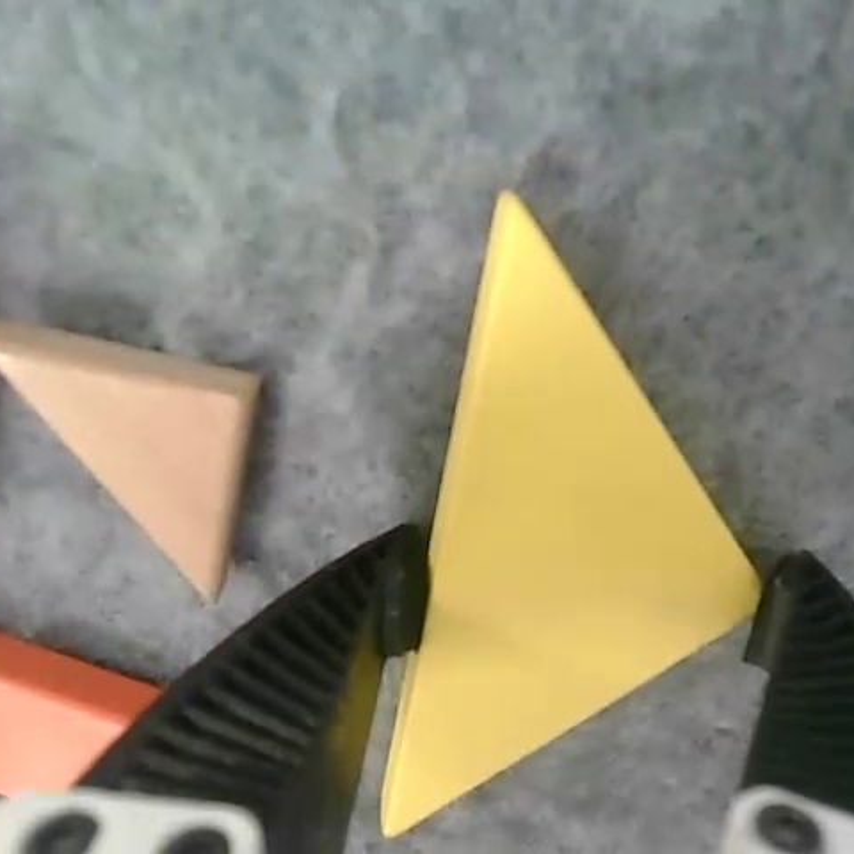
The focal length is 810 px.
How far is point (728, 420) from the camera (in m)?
0.112
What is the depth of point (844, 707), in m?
0.089
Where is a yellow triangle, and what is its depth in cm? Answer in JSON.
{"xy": [588, 564], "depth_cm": 11.1}
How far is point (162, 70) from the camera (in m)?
0.094
